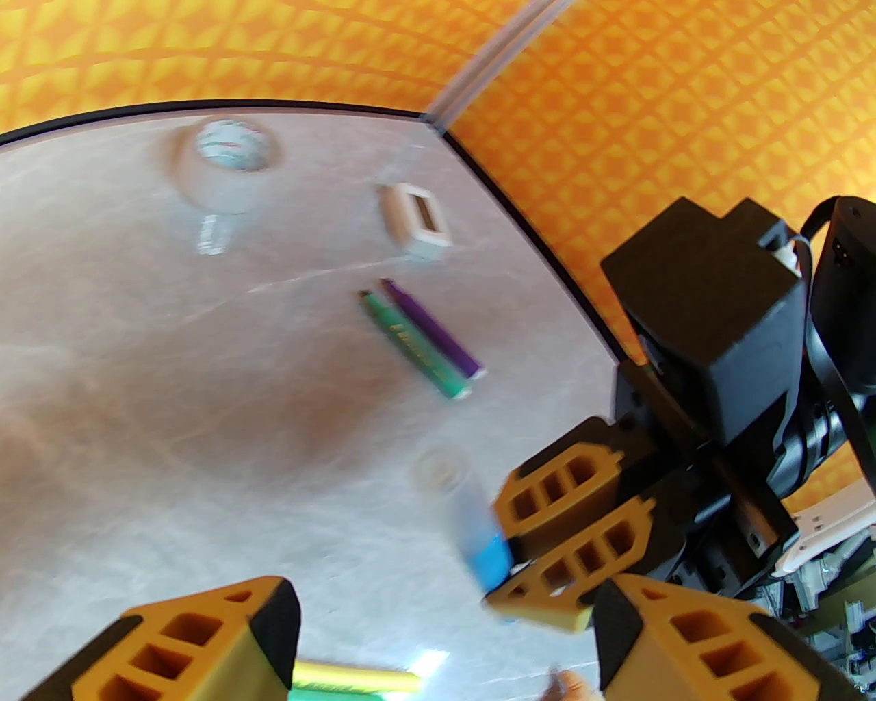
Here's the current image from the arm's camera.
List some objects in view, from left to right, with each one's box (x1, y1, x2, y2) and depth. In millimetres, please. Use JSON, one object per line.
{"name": "clear tape roll", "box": [175, 116, 281, 215], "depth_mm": 355}
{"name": "yellow marker", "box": [293, 661, 422, 694], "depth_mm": 200}
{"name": "green marker", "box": [359, 290, 471, 400], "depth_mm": 382}
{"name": "purple marker", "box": [381, 278, 486, 379], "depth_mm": 401}
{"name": "white rectangular box", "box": [381, 183, 452, 259], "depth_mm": 450}

